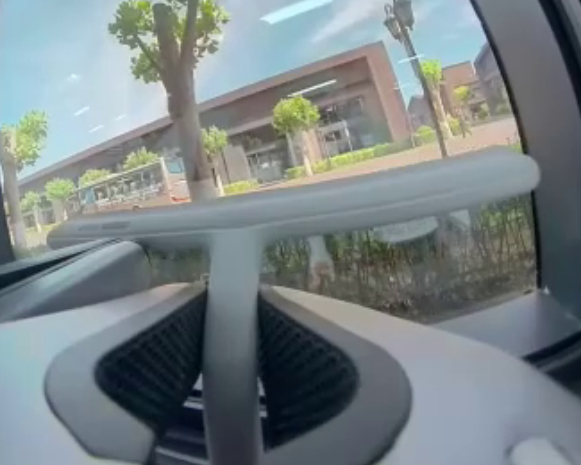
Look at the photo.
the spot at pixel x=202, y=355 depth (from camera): 10.3 cm
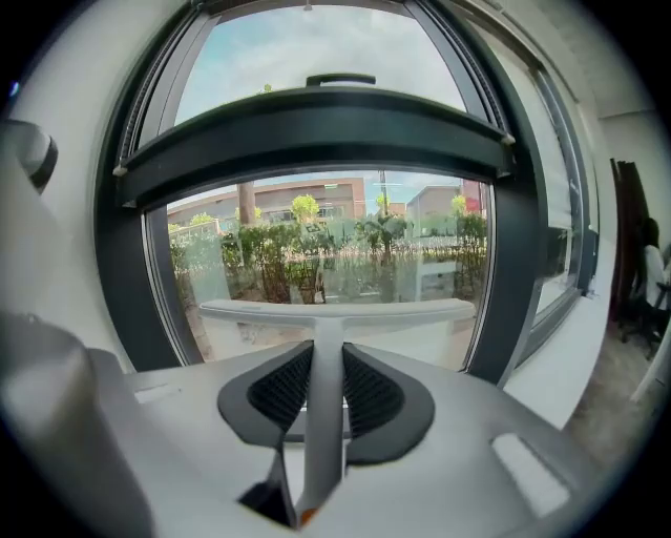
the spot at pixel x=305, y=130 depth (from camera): 17.2 cm
